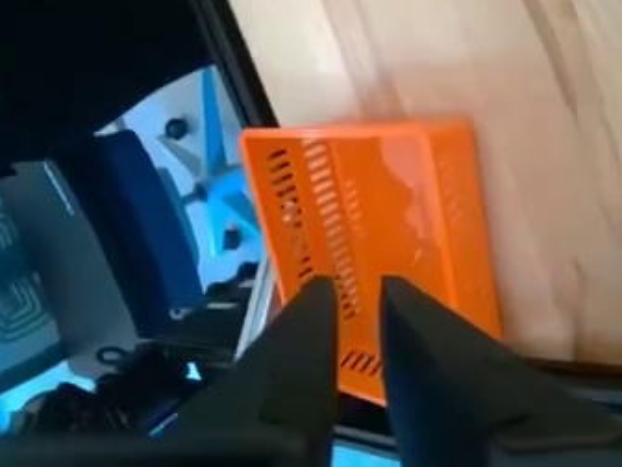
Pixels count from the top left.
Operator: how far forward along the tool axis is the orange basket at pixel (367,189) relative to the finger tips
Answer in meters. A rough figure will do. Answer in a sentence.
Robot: The fingertips would come level with the orange basket at pixel (367,189) after a forward move of 0.23 m.
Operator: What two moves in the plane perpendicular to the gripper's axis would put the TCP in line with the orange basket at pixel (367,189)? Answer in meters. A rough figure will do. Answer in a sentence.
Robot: It's 0.02 m right and 0.06 m down in the gripper's frame.
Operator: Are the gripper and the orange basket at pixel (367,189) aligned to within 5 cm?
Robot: no
